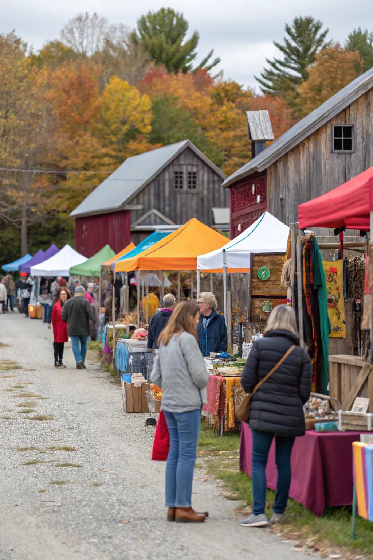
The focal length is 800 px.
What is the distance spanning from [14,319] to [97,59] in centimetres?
3584

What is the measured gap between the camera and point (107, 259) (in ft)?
91.5

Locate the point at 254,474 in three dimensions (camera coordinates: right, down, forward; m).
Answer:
(0.53, 1.52, 6.21)

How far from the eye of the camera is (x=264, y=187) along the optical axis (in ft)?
66.2

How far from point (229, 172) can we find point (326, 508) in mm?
44515

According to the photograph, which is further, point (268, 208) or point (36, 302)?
point (36, 302)

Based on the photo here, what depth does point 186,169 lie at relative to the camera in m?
39.4

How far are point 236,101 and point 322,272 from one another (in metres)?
44.3

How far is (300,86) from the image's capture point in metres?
45.9

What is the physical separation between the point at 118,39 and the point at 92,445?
211 ft

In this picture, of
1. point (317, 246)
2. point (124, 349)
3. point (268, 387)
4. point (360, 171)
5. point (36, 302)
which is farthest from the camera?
point (36, 302)

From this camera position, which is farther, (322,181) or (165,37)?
(165,37)

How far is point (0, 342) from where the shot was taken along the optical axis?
23.4 m

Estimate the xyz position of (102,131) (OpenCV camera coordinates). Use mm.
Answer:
(-5594, -9956, 53219)

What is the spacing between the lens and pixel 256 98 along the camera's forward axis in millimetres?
52656

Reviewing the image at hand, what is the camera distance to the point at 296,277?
796 centimetres

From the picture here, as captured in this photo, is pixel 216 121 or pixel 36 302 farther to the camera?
pixel 216 121

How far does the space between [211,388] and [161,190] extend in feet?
97.0

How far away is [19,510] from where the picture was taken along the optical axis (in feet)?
22.3

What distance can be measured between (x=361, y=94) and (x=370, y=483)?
15.2 meters

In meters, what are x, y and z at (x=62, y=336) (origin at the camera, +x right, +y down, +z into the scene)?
(-2.69, 1.22, 17.28)

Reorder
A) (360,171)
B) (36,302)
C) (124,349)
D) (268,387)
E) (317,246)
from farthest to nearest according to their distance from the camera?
1. (36,302)
2. (360,171)
3. (124,349)
4. (317,246)
5. (268,387)

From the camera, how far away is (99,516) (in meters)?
6.58
